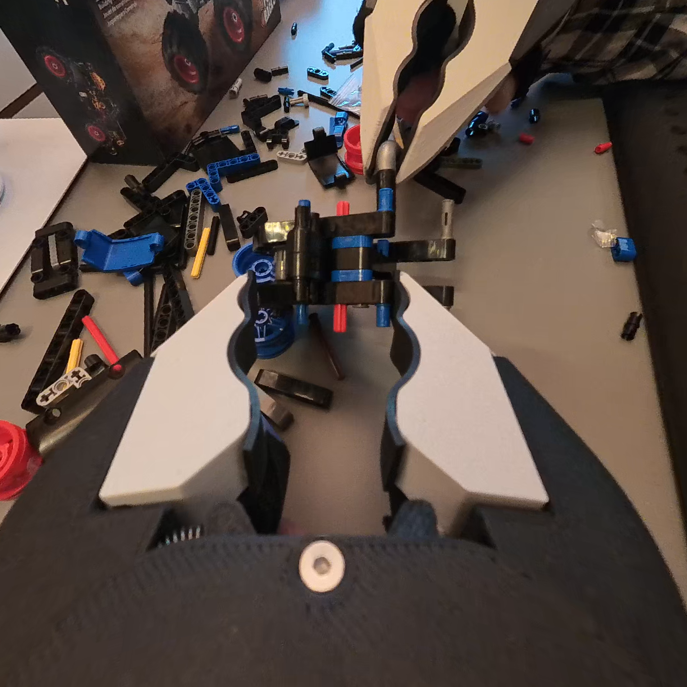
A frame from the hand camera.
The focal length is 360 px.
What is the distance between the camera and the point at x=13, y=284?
About 8.5 inches.
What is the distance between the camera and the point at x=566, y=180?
About 9.7 inches.
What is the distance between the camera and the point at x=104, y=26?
About 7.2 inches.
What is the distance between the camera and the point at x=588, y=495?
About 2.6 inches.
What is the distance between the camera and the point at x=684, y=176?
About 8.6 inches.
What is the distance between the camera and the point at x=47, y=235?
About 8.8 inches.
